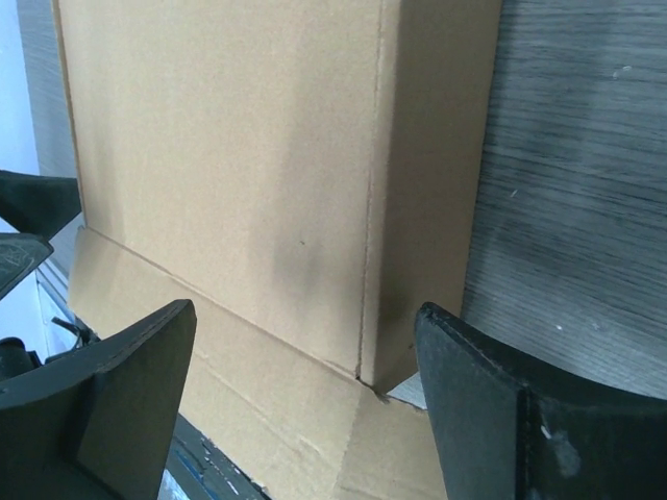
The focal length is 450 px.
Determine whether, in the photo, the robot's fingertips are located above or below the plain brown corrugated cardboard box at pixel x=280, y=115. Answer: below
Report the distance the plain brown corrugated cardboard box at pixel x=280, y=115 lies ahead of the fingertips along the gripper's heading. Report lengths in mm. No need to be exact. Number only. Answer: 51
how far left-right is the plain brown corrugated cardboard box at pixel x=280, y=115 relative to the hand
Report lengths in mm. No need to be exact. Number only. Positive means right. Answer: -7
